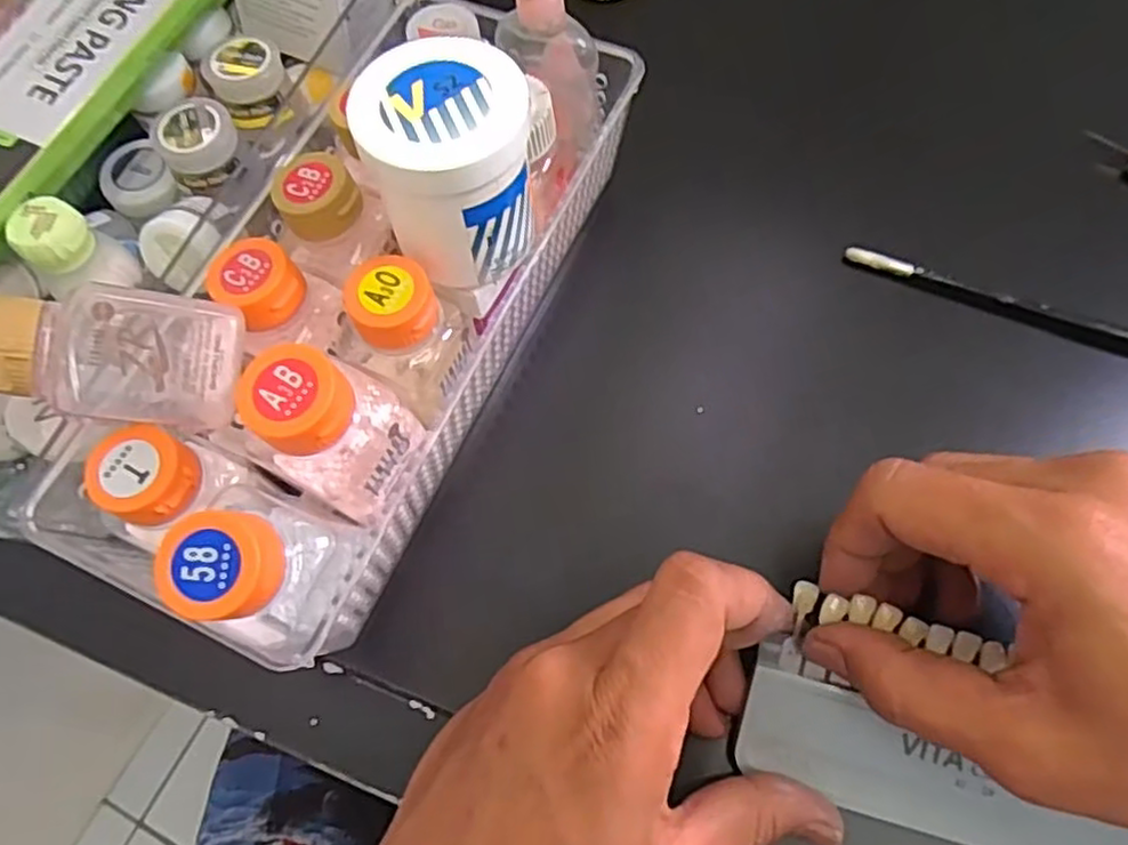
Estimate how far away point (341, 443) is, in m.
0.227
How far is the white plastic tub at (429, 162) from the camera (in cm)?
26.1
